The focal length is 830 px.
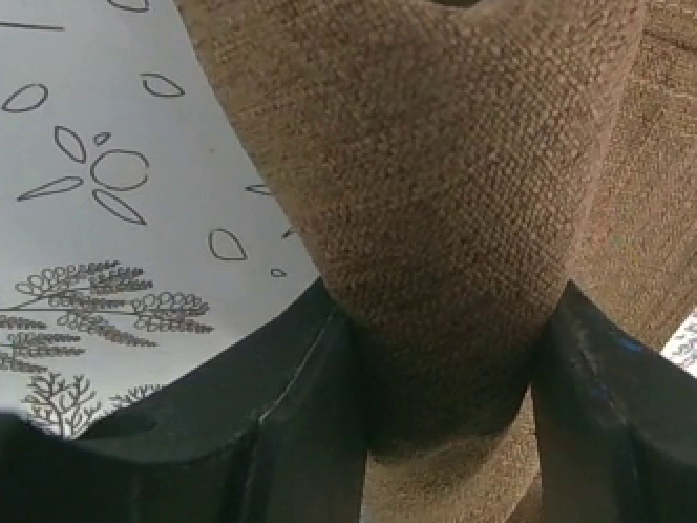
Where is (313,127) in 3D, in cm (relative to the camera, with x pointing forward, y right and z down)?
(10.4, -0.4, -1.7)

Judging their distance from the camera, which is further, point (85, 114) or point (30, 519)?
point (85, 114)

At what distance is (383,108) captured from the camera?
10.0 centimetres

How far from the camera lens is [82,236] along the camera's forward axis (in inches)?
5.43

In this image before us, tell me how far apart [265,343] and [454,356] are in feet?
0.10

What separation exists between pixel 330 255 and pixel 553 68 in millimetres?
39

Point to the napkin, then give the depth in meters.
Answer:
(496, 124), 0.101 meters

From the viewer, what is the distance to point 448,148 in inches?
3.98

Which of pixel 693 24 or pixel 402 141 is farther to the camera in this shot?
pixel 693 24

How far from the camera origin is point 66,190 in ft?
0.43

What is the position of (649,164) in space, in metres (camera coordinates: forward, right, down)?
(0.159, 0.061, -0.019)

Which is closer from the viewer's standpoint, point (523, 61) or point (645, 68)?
point (523, 61)

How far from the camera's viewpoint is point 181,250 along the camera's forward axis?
0.14 meters

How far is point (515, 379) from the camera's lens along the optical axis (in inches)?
3.50

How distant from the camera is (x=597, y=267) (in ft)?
0.58

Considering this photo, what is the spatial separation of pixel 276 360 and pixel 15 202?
0.06 meters

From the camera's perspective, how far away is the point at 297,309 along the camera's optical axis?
117 mm
